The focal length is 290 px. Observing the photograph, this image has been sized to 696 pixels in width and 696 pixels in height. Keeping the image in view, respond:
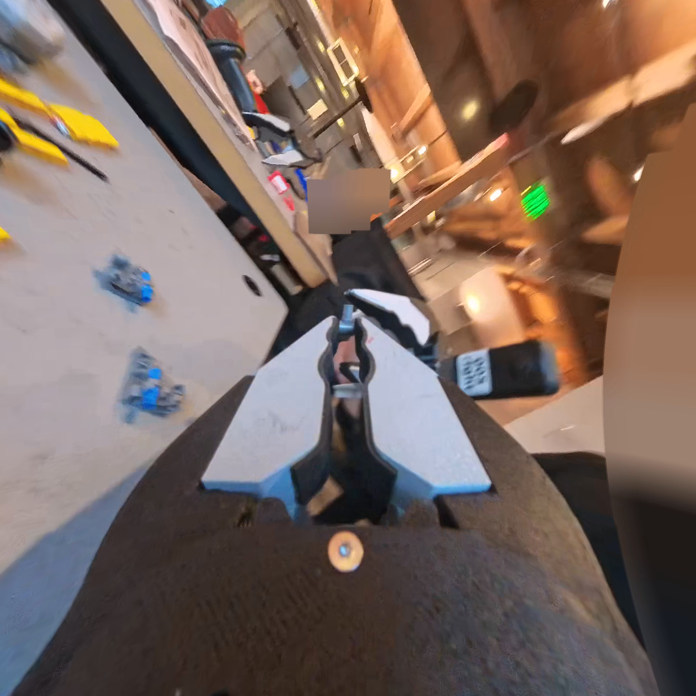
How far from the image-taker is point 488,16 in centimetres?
282.7

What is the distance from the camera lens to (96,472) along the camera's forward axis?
0.119 metres

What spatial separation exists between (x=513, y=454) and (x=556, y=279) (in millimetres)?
4830

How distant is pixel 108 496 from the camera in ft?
0.386

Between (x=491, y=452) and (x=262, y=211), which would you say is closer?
(x=491, y=452)

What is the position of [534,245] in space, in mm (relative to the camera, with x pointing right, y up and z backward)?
(2562, 1409, -4018)

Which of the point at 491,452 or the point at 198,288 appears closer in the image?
the point at 491,452

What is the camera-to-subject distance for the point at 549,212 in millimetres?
3591

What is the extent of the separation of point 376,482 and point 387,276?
1116 mm

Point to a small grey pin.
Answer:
(346, 315)

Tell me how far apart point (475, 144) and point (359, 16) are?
3.301m

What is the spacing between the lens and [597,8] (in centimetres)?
235.2

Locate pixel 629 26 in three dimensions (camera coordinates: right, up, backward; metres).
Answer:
(2.186, 2.498, -2.267)

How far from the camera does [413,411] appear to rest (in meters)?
0.082

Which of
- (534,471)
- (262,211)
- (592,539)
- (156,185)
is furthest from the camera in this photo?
(262,211)

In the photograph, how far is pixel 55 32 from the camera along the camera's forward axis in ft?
0.760

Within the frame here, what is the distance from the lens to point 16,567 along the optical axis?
8.7cm

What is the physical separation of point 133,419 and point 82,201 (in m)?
0.166
